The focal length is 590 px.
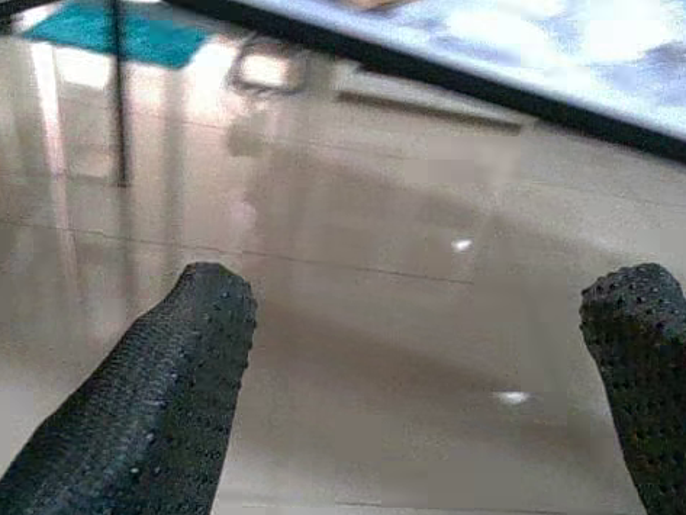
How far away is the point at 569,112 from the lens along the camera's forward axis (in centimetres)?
36.9

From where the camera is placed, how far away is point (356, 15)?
0.380 m

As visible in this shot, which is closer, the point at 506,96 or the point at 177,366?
the point at 177,366

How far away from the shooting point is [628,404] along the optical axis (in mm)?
88

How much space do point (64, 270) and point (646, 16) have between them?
94.7 cm

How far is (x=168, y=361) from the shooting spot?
70 mm

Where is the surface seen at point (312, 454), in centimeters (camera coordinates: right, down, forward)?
(-4.2, 28.2, 85.2)

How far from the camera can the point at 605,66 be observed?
396mm

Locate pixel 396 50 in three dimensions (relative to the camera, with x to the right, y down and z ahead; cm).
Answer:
(3.4, -13.2, 36.9)

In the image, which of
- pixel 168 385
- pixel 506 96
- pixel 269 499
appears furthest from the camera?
pixel 269 499

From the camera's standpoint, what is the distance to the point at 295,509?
797mm

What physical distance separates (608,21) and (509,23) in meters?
0.103

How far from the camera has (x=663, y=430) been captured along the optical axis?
78mm

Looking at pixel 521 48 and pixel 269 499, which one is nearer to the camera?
pixel 521 48

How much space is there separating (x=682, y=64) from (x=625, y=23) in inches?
2.04

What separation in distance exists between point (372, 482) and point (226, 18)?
66.4cm

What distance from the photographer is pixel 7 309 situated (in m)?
0.956

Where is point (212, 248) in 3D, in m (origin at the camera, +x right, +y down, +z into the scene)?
(-0.245, -0.017, 1.129)

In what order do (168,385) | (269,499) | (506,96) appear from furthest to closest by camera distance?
(269,499) > (506,96) > (168,385)

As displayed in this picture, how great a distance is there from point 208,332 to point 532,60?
366 millimetres

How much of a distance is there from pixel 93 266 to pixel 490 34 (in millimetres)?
869

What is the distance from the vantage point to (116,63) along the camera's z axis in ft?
3.493
